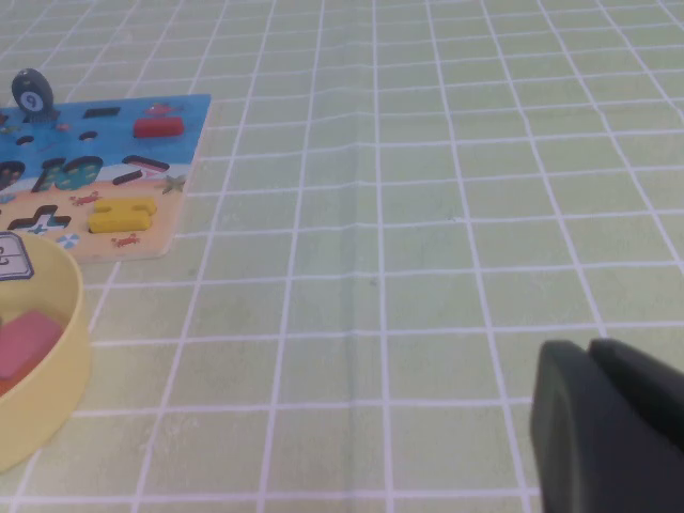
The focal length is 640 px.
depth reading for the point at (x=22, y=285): 307 millimetres.
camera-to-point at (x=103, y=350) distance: 300 millimetres.
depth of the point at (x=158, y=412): 271 millimetres.
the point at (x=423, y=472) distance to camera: 240 millimetres.
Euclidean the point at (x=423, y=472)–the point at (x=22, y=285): 203 millimetres.
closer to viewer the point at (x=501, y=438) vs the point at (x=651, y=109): The point at (x=501, y=438).
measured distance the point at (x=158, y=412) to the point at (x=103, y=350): 50 millimetres.
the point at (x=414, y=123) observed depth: 427 millimetres.
